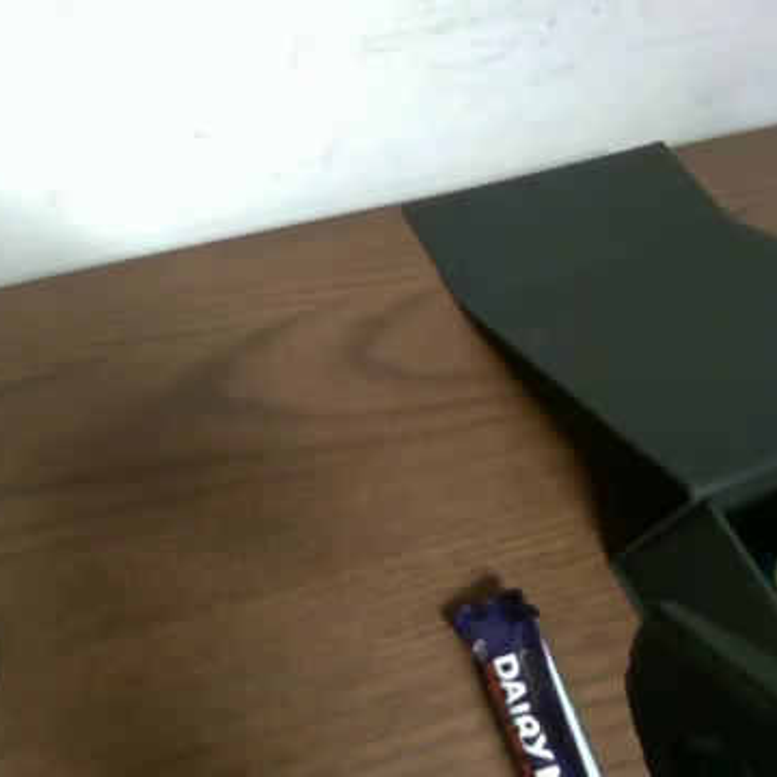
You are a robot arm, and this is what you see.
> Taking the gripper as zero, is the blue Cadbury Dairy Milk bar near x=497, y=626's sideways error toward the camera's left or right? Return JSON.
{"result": "right"}
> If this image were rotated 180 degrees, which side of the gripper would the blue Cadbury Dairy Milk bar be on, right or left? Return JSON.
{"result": "left"}
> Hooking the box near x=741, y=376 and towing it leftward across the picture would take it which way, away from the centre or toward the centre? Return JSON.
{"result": "toward the centre"}
